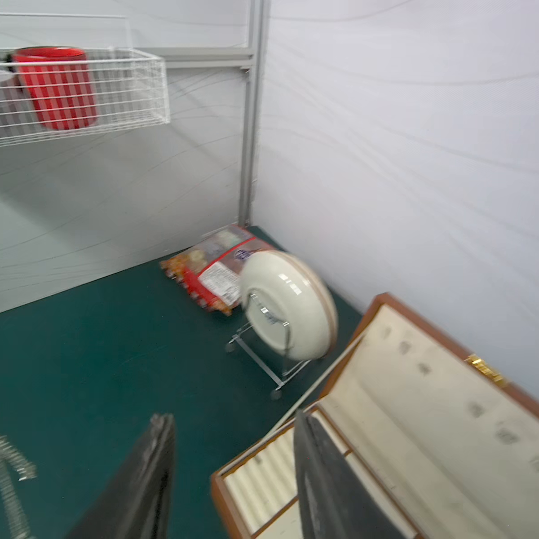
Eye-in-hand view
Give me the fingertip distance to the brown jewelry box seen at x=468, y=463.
About 372 millimeters straight-line.
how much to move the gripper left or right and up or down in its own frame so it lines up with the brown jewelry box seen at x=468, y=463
The gripper should go 254 millimeters to the right and 234 millimeters down.
